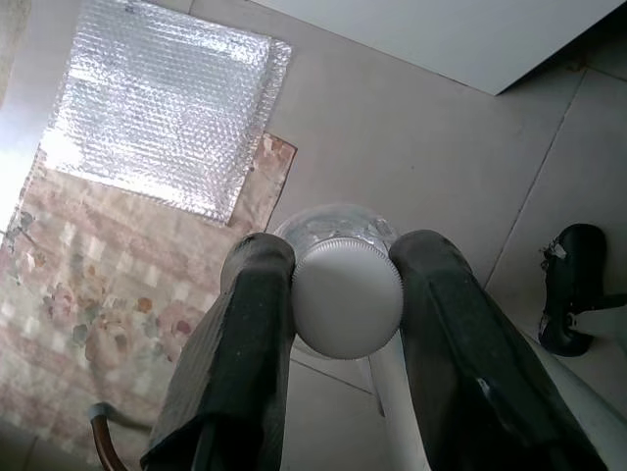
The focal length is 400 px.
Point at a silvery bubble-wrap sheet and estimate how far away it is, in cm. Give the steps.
Position in the image: (168, 93)
Edges: (66, 76), (261, 135)
Size in pixels = sqrt((261 - 66)^2 + (135 - 76)^2) = 204 px
Real size: about 32.0 cm
Distance = focal length * real size / size in pixels = 400 * 32.0 / 204 = 62.7 cm
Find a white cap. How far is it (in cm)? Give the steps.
Position in the image: (347, 287)
Edges: (347, 237), (347, 358)
Size in pixels = 358 - 237 = 121 px
Real size: about 2.7 cm
Distance = focal length * real size / size in pixels = 400 * 2.7 / 121 = 8.9 cm
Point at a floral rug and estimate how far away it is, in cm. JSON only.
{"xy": [110, 272], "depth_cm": 66.3}
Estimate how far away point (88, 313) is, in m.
0.674
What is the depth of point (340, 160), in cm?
61.3
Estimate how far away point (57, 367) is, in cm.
68.7
